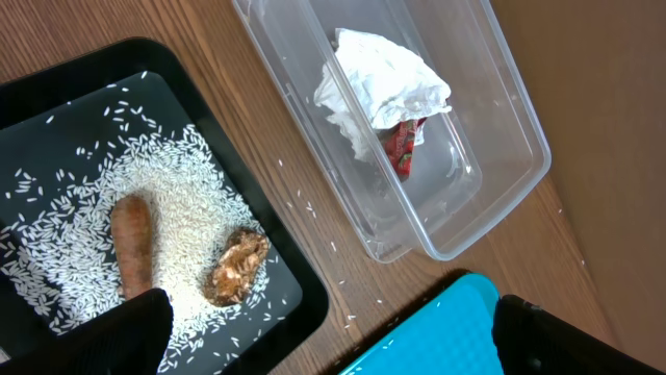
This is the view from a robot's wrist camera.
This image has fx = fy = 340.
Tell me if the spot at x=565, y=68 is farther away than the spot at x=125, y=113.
Yes
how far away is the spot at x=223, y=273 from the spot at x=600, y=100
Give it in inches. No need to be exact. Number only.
18
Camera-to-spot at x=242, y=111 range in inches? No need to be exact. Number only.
12
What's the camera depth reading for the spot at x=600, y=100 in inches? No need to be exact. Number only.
16
